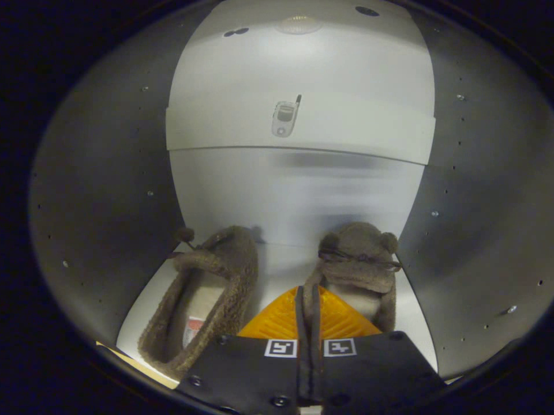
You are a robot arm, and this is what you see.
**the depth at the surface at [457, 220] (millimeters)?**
117

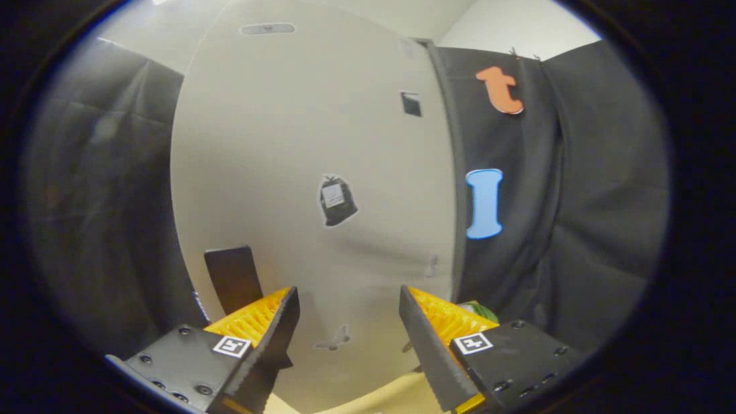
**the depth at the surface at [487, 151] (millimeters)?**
759

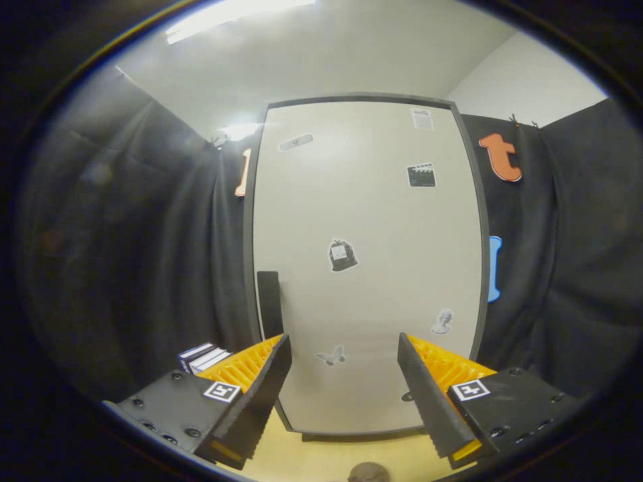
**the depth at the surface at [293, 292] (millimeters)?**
307

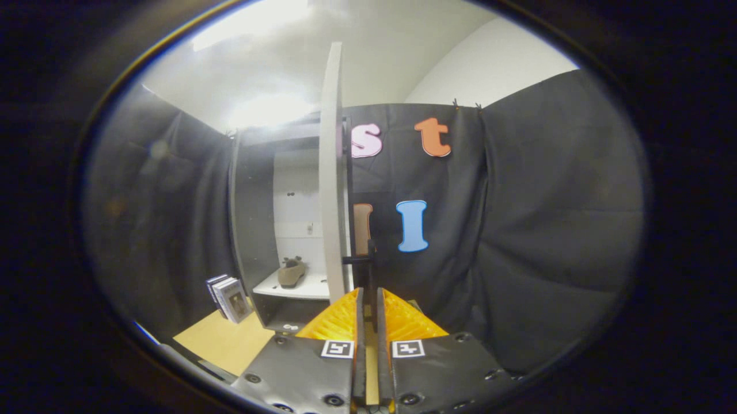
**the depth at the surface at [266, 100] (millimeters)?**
1490

